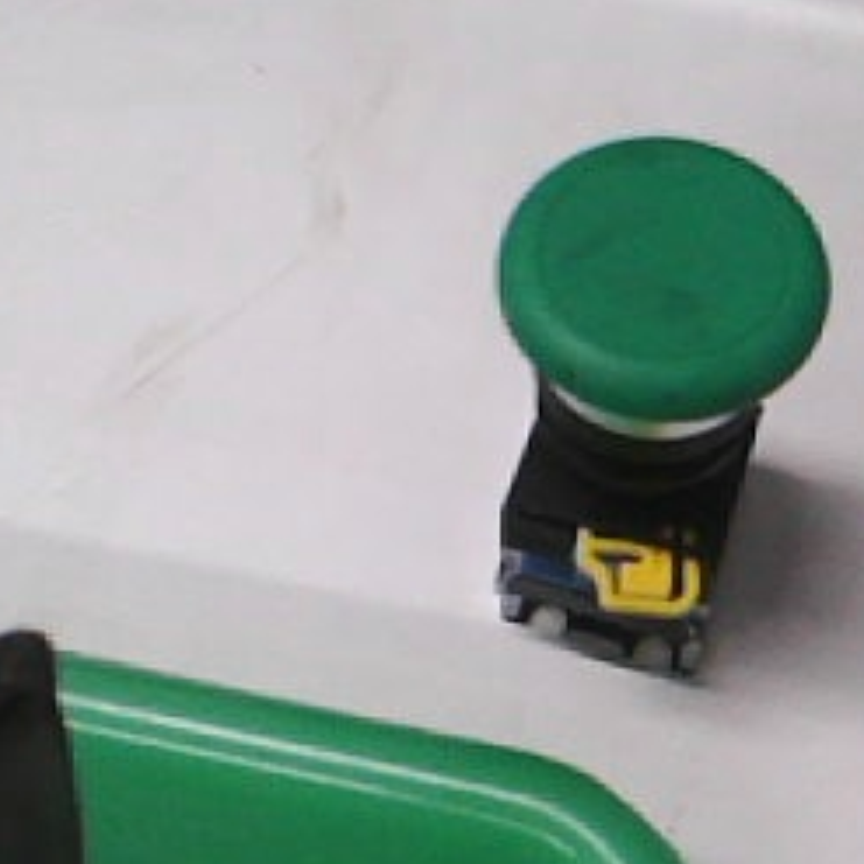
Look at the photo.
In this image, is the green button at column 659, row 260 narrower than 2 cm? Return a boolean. false
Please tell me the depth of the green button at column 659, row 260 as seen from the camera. 19.3 cm
